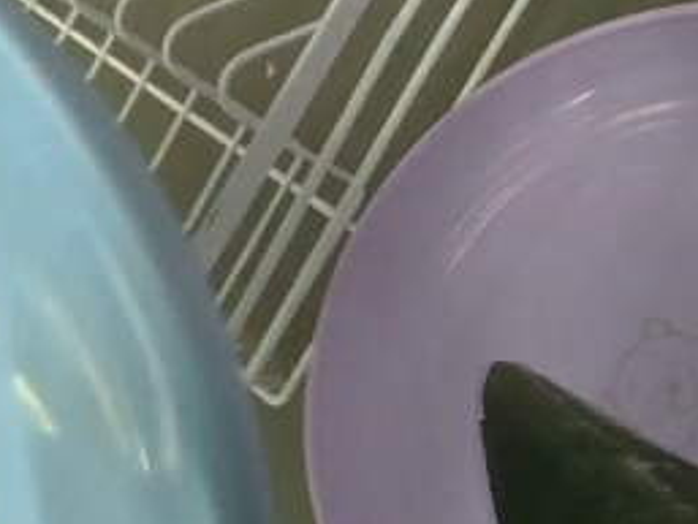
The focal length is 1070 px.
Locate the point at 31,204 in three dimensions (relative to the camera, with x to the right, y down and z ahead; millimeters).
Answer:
(-49, -9, 158)

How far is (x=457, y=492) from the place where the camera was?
306mm

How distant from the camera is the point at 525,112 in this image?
0.308m

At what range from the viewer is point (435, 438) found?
31.2 centimetres

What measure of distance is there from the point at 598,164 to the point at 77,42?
264 millimetres

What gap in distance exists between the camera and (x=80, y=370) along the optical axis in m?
0.168

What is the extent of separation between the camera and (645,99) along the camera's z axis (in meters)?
0.297

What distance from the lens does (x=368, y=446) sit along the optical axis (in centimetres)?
31.2

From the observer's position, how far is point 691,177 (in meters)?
0.295

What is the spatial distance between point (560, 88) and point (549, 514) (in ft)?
0.643

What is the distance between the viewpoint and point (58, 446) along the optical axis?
177 millimetres

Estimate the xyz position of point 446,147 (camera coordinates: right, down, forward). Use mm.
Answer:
(27, -33, 311)

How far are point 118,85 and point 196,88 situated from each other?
5.1 centimetres

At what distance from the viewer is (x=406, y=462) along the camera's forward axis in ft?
1.019

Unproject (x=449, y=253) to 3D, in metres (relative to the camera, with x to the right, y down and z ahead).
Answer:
(0.029, -0.003, 0.320)

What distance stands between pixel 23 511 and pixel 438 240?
166 millimetres

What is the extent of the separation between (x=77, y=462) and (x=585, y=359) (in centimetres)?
16.8

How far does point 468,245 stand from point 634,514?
0.219m
